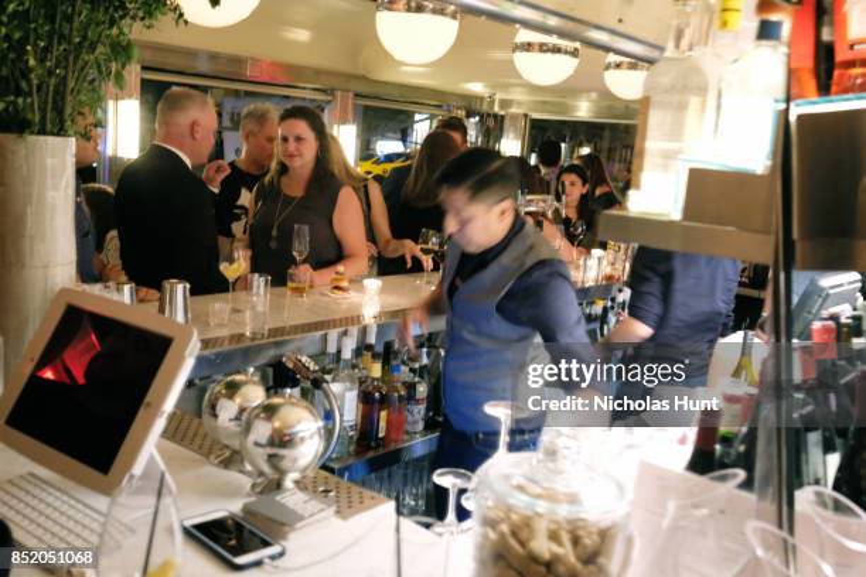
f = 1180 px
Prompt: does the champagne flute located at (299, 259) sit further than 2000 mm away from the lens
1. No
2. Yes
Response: 2. Yes

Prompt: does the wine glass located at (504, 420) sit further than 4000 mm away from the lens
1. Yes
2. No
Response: 2. No

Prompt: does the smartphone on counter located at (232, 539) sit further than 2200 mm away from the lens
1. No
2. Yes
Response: 1. No

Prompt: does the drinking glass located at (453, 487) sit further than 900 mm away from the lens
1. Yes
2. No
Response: 1. Yes

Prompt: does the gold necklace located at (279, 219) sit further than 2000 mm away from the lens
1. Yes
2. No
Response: 1. Yes

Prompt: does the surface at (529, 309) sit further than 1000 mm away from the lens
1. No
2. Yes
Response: 2. Yes

